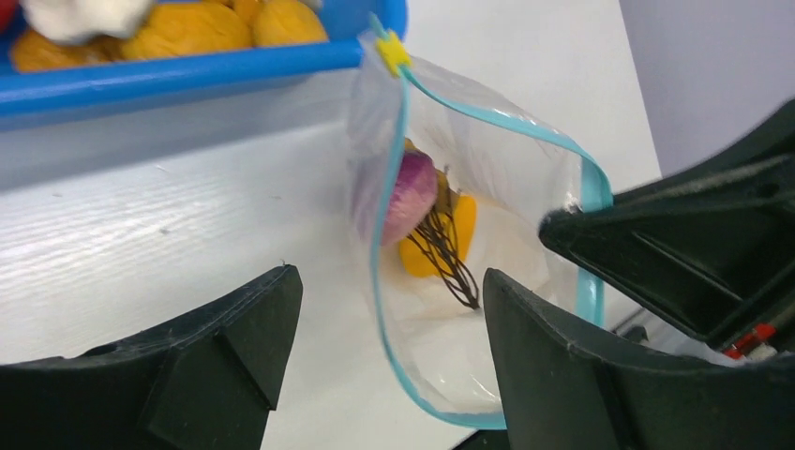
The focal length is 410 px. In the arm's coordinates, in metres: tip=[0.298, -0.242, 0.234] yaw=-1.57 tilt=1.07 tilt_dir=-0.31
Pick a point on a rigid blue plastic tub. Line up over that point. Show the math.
Rigid blue plastic tub: at (45, 97)
Going straight down, the gripper lands at: (268, 270)
Gap right in the image: about -0.127 m
Gap up in the image: about 0.079 m
Image right, in the arm's axes = (cos(yaw), sin(yaw)) = (cos(-1.57), sin(-1.57)) = (0.001, -1.000)
Image up, in the arm's axes = (-sin(yaw), cos(yaw)) = (1.000, 0.001)
Move = gap right * image right + gap up * image up = -0.127 * (0.001, -1.000) + 0.079 * (1.000, 0.001) = (0.079, 0.127) m
Goal = tip + move = (0.298, -0.242) + (0.079, 0.127) = (0.377, -0.115) m
Length of the move = sqrt(0.079^2 + 0.127^2) = 0.150 m
Lined up already (within 0.02 m)? 0.150 >= 0.02, so no
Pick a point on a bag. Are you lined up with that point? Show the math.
Bag: at (445, 232)
Going straight down, the gripper lands at: (268, 270)
Gap right in the image: about 0.146 m
Gap up in the image: about 0.037 m
Image right, in the arm's axes = (cos(yaw), sin(yaw)) = (cos(-1.57), sin(-1.57)) = (0.001, -1.000)
Image up, in the arm's axes = (-sin(yaw), cos(yaw)) = (1.000, 0.001)
Move = gap right * image right + gap up * image up = 0.146 * (0.001, -1.000) + 0.037 * (1.000, 0.001) = (0.037, -0.146) m
Goal = tip + move = (0.298, -0.242) + (0.037, -0.146) = (0.335, -0.388) m
Length of the move = sqrt(0.037^2 + (-0.146)^2) = 0.151 m
Lined up (within 0.02 m)? 0.151 >= 0.02, so no
